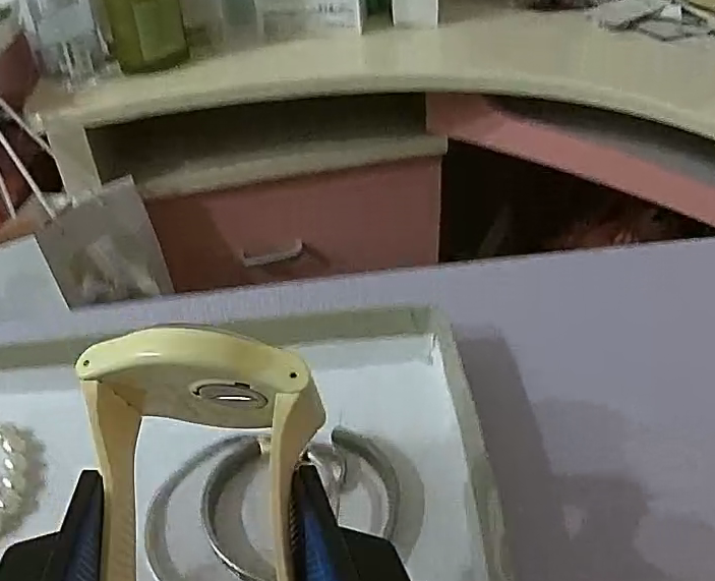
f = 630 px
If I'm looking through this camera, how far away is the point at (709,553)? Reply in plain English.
18.6cm, roughly.
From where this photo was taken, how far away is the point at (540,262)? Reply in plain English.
It's about 30.4cm away.
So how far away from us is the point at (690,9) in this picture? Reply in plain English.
Maybe 64.4cm.
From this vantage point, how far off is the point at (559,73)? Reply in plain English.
I'd say 52.9cm.
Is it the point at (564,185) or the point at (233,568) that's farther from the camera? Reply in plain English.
The point at (564,185), by depth.
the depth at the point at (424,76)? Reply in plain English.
53.2cm, roughly.
